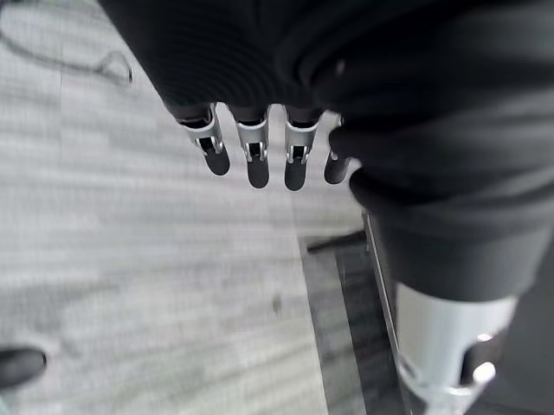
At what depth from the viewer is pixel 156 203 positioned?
0.59m

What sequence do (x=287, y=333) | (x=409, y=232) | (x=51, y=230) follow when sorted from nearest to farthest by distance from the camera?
(x=409, y=232)
(x=51, y=230)
(x=287, y=333)

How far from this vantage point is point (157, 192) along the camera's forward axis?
23.72 inches

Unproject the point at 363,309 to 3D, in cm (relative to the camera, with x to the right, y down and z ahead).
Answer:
(26.5, 28.3, 88.6)

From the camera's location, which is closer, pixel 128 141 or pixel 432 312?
pixel 432 312

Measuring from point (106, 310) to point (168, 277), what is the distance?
11.9 cm

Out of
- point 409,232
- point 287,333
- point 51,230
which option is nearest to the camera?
point 409,232

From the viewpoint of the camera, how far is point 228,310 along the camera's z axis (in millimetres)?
625

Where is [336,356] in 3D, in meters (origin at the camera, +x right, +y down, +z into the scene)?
(0.153, 0.384, 0.778)

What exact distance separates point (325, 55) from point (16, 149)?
665 millimetres

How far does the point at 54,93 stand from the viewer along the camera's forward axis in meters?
0.55

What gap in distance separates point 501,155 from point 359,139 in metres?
0.03

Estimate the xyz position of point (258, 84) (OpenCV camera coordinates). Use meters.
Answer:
(-0.007, -0.040, 0.079)

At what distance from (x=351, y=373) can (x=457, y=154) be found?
2.919 feet

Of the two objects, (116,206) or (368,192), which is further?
(116,206)

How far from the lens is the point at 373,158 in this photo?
0.06 metres

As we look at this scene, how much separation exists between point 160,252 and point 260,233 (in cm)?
24.8

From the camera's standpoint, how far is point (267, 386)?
642 millimetres

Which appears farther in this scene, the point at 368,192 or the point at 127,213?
the point at 127,213

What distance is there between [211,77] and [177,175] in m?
0.60

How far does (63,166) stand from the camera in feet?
1.72

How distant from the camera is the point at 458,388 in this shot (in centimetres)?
7.7

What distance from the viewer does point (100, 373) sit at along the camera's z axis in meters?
0.48
